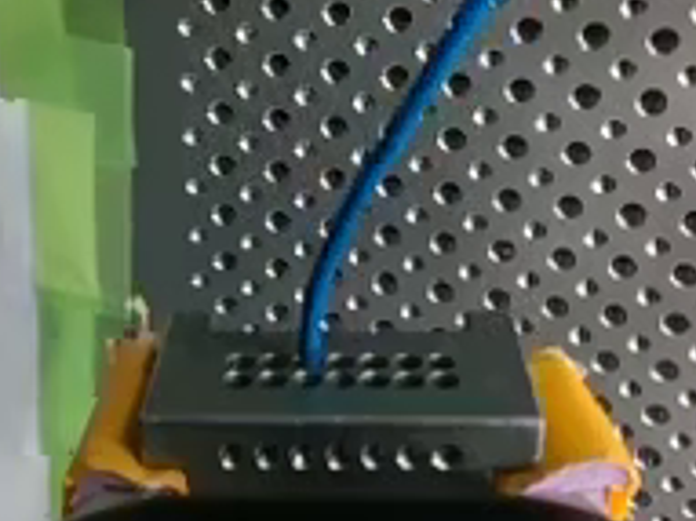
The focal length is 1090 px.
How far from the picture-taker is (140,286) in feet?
1.38

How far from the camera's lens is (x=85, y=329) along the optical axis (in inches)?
17.24

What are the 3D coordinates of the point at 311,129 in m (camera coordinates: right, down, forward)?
(-0.012, -0.044, 0.370)

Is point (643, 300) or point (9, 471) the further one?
point (9, 471)

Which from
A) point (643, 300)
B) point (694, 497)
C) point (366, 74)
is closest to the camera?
point (366, 74)

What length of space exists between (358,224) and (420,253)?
24 millimetres

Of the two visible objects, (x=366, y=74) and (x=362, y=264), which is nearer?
(x=366, y=74)

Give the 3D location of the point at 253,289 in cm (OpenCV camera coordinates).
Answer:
(-3.6, 1.1, 41.2)

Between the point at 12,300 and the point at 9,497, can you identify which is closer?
the point at 12,300

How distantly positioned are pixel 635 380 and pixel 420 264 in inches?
3.41

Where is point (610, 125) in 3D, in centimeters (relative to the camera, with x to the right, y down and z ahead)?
(8.4, -4.3, 35.1)

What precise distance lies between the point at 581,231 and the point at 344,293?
0.09m

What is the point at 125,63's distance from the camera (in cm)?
37.3

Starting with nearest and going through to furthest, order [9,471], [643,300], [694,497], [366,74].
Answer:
[366,74] < [643,300] < [694,497] < [9,471]

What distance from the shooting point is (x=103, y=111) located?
38.4 cm

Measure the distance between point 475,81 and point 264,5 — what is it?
0.237 ft

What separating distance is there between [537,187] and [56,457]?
0.816 ft

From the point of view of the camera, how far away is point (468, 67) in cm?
34.7

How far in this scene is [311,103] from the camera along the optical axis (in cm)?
36.5

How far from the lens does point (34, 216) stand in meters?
0.41

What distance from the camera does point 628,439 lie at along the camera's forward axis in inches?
16.12

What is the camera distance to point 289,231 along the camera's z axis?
392 mm

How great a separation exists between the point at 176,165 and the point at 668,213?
0.554ft
